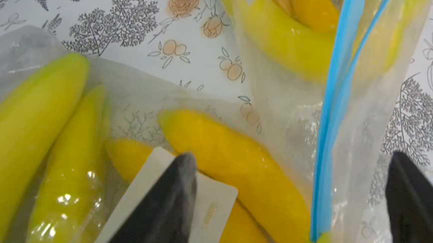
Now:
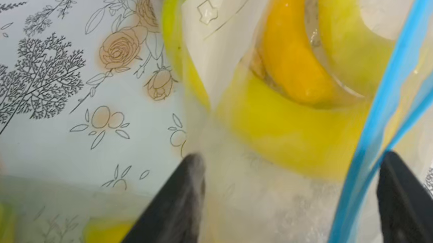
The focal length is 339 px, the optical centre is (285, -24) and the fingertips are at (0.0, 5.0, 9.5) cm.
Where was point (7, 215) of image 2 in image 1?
[108, 96]
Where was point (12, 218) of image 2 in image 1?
[110, 103]
